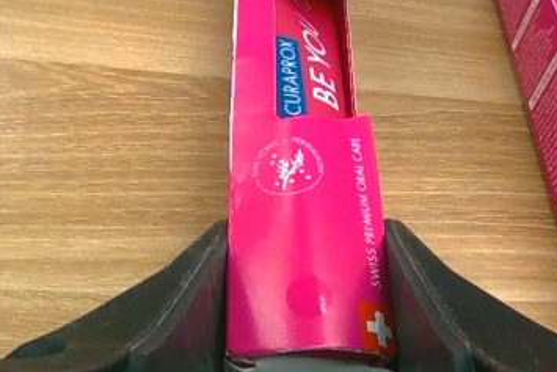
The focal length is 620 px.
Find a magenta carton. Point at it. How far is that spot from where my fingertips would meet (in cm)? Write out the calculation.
Where the fingertips would meet: pixel (308, 234), depth ≈ 14.9 cm
Magenta carton: pixel (308, 295), depth ≈ 11.7 cm
Ahead = object depth - fingertip depth = 11.7 - 14.9 = -3.2 cm
Right of the fingertips ≈ 0.0 cm
Down from the fingertips ≈ 0.8 cm
Straight-line distance = √(ahead² + right² + down²) = √((-3.2)² + 0.0² + 0.8²) = 3.3 cm
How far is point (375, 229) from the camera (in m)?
0.134
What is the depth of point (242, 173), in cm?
13.9
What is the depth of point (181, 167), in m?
0.176
